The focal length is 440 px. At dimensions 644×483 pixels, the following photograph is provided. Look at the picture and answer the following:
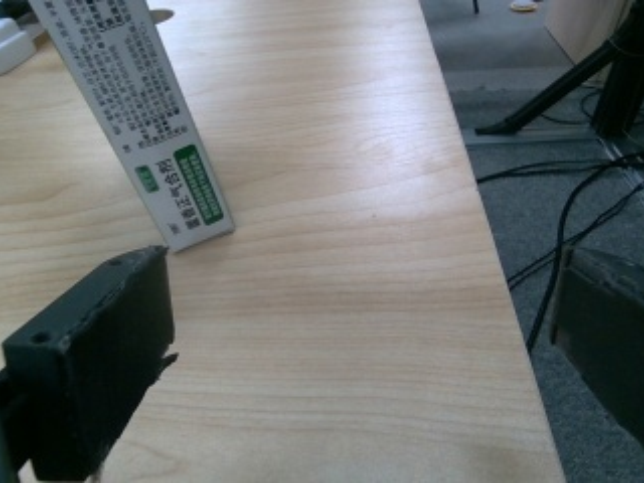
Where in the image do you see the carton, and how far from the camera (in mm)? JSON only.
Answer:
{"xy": [137, 111], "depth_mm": 140}

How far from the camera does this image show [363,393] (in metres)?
0.129

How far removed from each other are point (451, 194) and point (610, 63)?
1.292 m

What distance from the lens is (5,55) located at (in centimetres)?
34.2

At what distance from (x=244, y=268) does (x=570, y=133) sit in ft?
4.582

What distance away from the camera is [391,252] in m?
0.168

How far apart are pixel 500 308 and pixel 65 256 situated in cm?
17.4

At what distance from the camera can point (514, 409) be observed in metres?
0.121

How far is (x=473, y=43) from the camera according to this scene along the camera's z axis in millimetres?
1792

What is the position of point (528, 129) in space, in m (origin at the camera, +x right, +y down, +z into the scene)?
(0.628, -0.340, 1.321)

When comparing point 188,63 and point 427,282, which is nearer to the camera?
point 427,282

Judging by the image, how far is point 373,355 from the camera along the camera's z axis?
13.8 cm

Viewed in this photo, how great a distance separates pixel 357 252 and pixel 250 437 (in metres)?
0.077

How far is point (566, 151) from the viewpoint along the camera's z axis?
1229 mm

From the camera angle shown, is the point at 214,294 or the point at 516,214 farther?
the point at 516,214

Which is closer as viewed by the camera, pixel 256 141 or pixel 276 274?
pixel 276 274

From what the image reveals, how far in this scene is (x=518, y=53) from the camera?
5.548ft

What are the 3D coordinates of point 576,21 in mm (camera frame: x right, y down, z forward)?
(934, -808, 1583)
